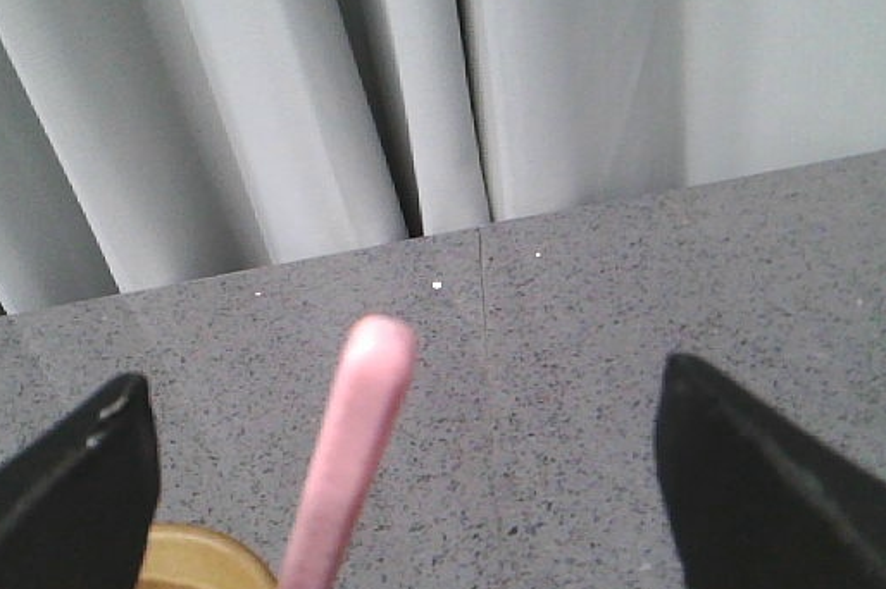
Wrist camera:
<question>you're the gripper. is the pale pink chopstick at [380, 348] less than 0.01 m from your fingertips?</question>
<answer>Nope.</answer>
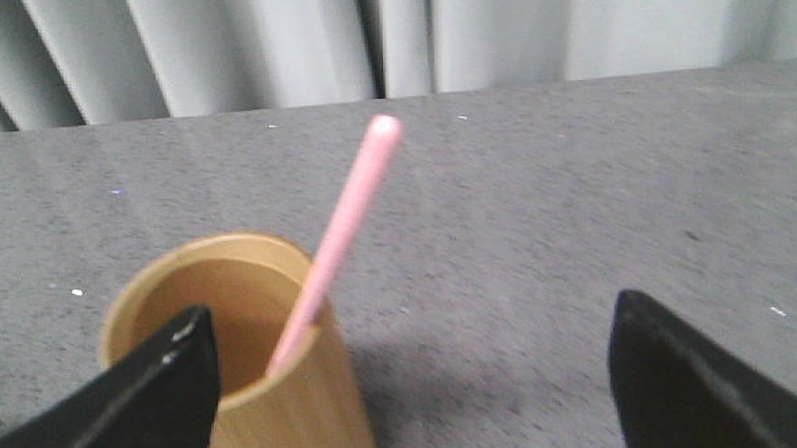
<question>you're the gripper. is the pale pink chopstick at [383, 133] less than 0.17 m from your fingertips?</question>
<answer>Yep.</answer>
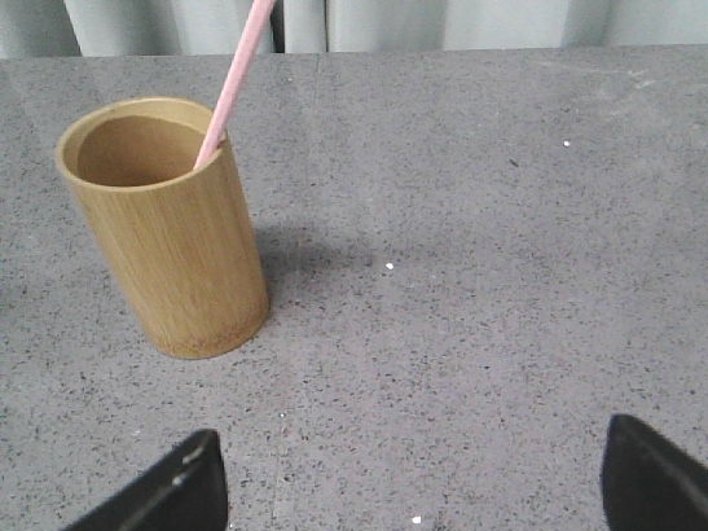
<question>you're the gripper. is the bamboo cylinder less than 0.4 m from your fingertips?</question>
<answer>Yep.</answer>
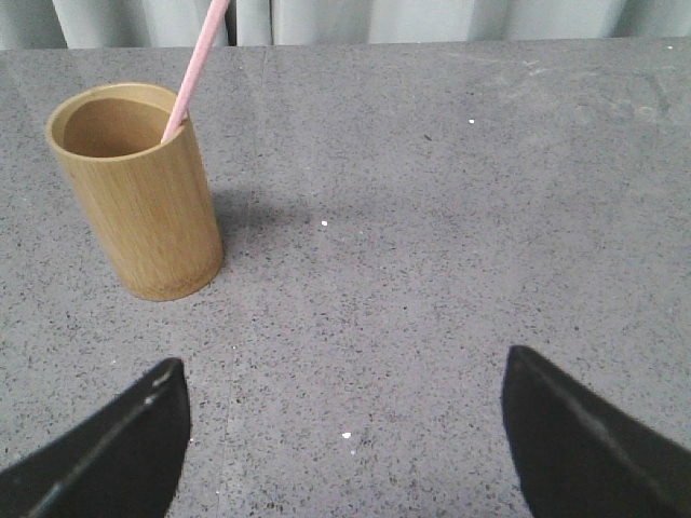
<question>you're the gripper. is the bamboo cylinder less than 0.1 m from your fingertips?</question>
<answer>Nope.</answer>
